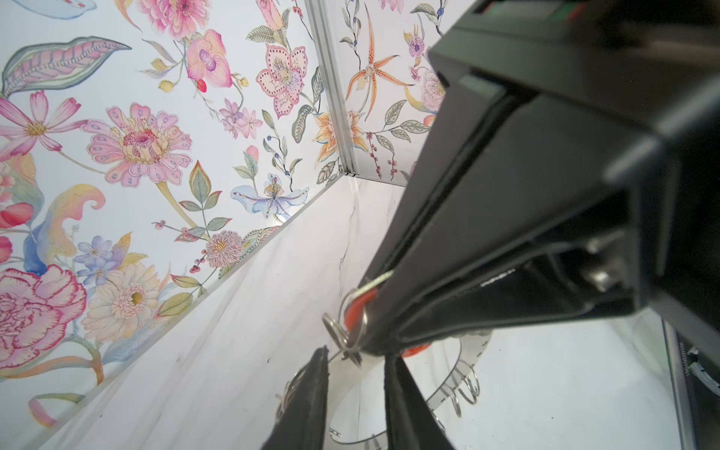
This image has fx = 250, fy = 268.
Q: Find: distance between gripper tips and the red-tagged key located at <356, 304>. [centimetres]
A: 2.9 cm.
